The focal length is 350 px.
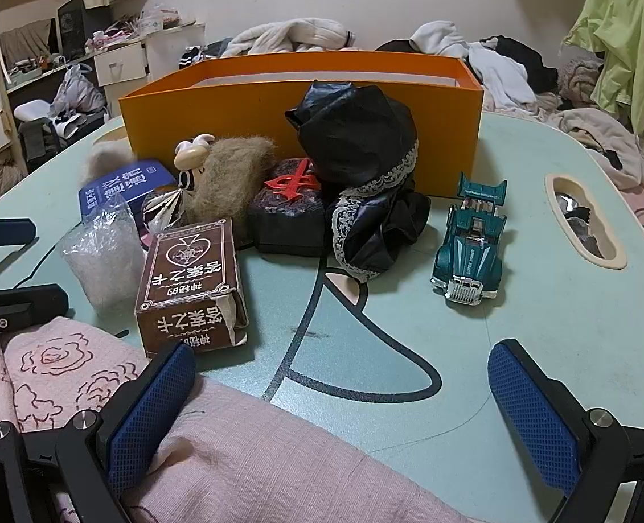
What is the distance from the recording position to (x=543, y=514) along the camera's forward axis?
67mm

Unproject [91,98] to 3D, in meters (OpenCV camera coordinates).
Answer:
(-1.170, -0.795, 1.344)

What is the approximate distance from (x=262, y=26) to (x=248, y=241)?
4.353ft

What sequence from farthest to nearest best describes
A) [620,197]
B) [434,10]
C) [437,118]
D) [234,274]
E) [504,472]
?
1. [434,10]
2. [620,197]
3. [437,118]
4. [234,274]
5. [504,472]

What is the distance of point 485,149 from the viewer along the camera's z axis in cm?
25.5

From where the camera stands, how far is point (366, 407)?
4.16 inches

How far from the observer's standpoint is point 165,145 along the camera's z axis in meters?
0.219

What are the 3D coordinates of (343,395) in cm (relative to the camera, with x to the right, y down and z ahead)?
(0.7, 4.4, 11.0)

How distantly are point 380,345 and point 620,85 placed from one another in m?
1.031

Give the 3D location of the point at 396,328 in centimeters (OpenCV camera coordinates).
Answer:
(2.8, 2.6, 13.0)

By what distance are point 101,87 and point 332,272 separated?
190.5 cm

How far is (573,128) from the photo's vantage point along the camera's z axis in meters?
0.691

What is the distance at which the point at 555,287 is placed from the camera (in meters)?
0.137

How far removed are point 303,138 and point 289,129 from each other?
54 mm

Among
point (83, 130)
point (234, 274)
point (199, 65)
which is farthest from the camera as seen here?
point (83, 130)

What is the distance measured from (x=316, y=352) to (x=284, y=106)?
13.3cm

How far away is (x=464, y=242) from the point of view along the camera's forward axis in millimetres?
135

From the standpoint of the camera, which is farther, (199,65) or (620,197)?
(199,65)

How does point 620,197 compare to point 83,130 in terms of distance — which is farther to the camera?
point 83,130

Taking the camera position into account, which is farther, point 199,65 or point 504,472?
point 199,65

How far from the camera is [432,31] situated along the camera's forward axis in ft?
2.978

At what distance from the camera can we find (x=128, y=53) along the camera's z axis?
117.6cm

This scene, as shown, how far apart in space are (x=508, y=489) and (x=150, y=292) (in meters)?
0.135
